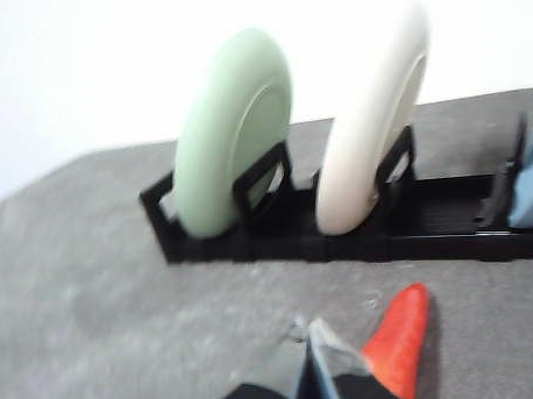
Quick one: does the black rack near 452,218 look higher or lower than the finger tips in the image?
higher
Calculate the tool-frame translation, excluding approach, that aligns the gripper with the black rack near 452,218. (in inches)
right by 4.9in, down by 3.2in
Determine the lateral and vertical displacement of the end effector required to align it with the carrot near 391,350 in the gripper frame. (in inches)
right by 1.8in, down by 3.7in
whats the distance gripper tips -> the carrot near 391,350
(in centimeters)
17.0cm
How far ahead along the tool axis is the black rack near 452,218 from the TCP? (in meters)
0.315m
